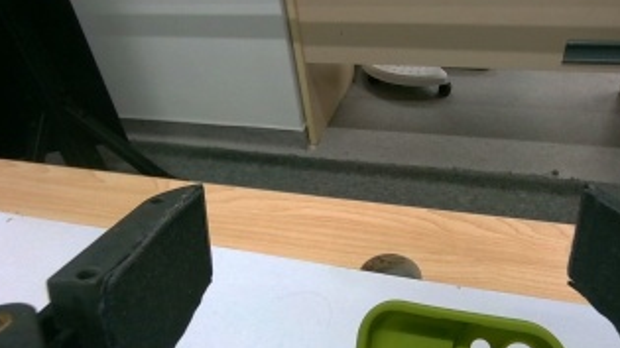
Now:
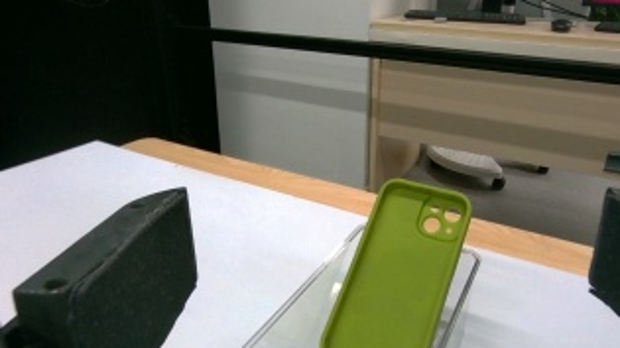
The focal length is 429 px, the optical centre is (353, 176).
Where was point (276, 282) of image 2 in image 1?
out of view
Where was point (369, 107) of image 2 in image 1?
[288, 30]
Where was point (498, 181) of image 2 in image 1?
[444, 87]
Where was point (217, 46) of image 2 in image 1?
out of view
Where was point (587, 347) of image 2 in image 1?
out of view
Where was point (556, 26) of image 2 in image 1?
out of view
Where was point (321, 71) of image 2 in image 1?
out of view
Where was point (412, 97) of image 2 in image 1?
[336, 11]
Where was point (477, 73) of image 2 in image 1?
out of view
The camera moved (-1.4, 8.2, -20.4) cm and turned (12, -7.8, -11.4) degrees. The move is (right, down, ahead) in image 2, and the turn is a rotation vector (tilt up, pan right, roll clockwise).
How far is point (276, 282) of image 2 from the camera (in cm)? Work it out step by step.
Same point in image 1: out of view, so can't triangulate
Estimated depth ≈ 39.8 cm
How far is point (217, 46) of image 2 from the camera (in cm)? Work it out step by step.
Same point in image 1: out of view, so can't triangulate
Estimated depth ≈ 184.2 cm
